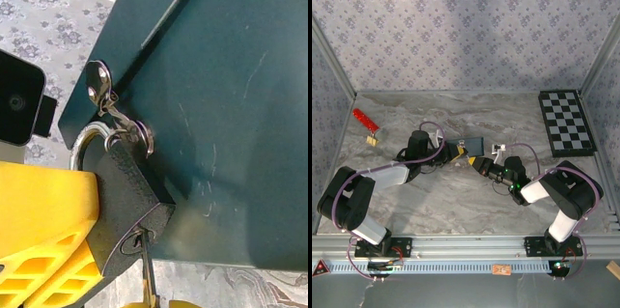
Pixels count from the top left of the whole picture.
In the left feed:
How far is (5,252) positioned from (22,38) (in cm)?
68.0

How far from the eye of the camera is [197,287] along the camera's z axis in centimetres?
29.8

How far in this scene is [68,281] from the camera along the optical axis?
0.133 meters

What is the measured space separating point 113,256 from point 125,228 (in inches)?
0.45

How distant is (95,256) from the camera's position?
11.6 centimetres

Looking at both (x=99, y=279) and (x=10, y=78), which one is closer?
(x=99, y=279)

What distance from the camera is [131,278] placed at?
0.441 meters

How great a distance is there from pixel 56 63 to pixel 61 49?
0.094 ft

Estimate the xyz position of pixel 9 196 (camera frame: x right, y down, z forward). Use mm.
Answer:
(-44, 13, 113)

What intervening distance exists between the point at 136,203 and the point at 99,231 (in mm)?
18

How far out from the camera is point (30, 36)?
714 millimetres

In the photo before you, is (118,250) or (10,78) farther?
(10,78)

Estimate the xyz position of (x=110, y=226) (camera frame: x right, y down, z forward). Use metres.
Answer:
(-0.013, 0.022, 0.111)

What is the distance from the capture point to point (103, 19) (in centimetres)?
76.6

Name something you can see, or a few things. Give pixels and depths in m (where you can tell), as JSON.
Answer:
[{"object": "box", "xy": [276, 95]}, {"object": "key", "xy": [147, 268]}, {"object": "silver hasp", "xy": [122, 124]}, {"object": "padlock", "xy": [131, 204], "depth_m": 0.107}]

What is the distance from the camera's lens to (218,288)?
27.0cm

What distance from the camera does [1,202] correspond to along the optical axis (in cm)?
11.1
